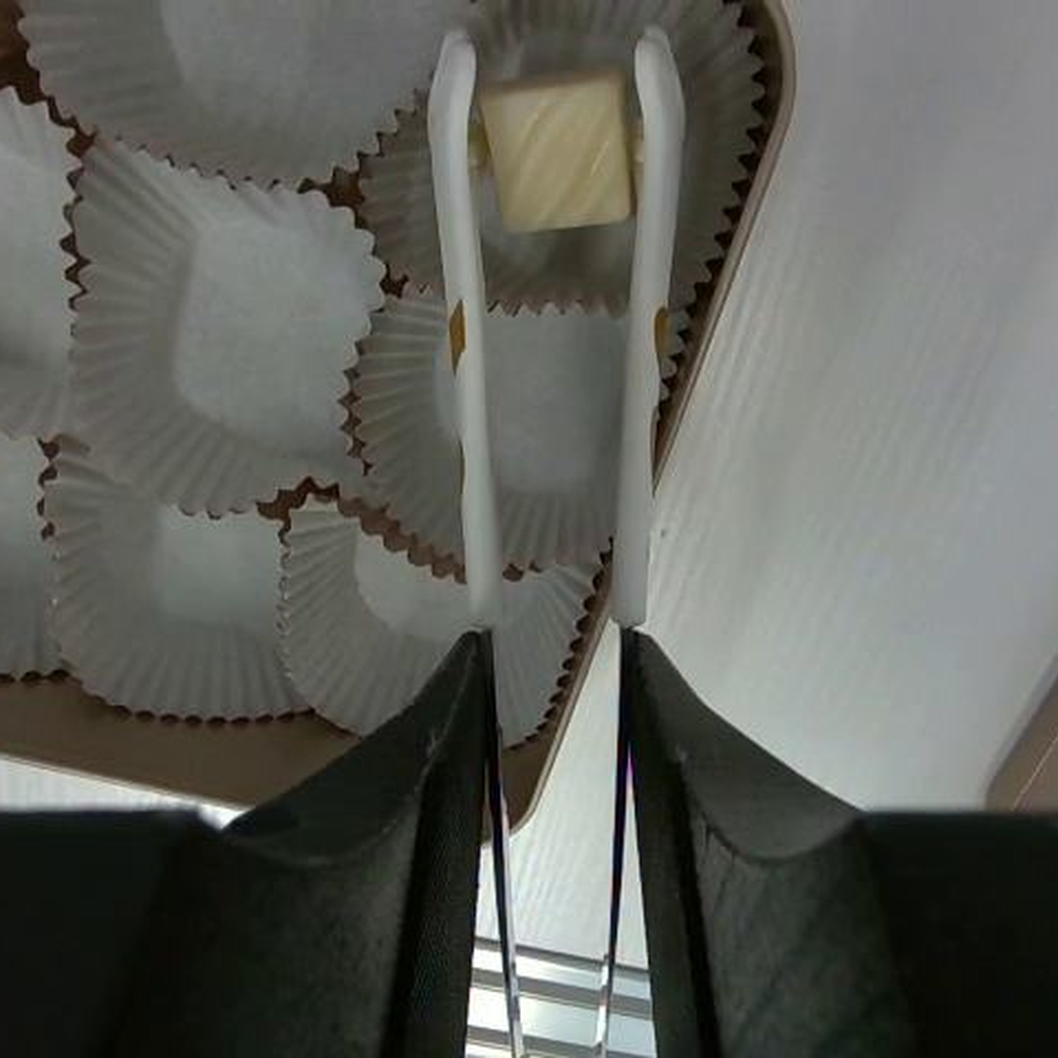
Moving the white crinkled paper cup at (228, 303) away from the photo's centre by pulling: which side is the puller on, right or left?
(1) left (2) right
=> (1)
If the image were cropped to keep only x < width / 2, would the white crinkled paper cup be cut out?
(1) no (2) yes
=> (1)
